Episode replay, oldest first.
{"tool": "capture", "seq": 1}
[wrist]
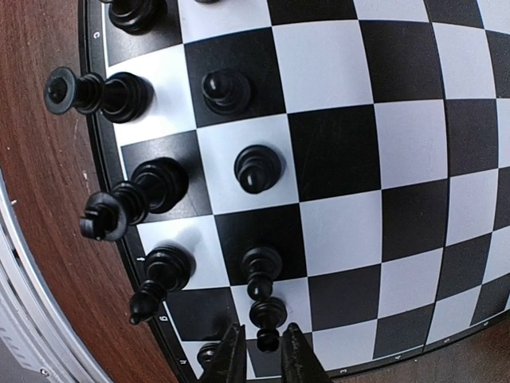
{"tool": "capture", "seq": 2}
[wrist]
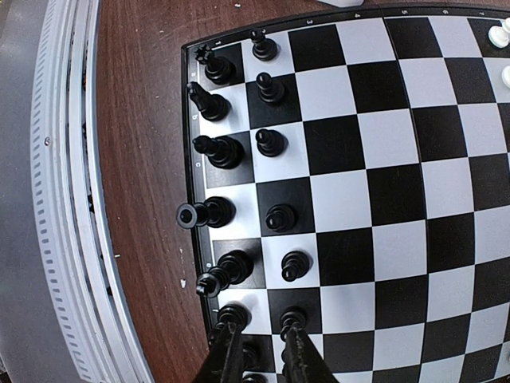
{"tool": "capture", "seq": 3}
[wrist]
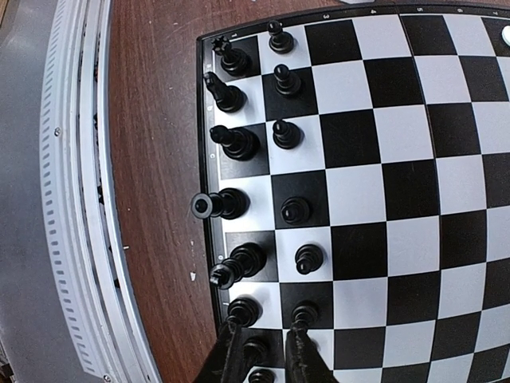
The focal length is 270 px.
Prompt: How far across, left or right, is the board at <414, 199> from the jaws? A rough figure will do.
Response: right by 8 cm

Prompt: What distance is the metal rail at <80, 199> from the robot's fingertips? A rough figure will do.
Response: 23 cm

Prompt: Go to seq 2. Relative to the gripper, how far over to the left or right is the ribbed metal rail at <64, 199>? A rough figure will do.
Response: left by 20 cm

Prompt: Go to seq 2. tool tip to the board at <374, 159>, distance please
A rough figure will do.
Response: 10 cm

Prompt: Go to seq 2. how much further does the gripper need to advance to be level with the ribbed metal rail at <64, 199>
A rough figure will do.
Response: 14 cm

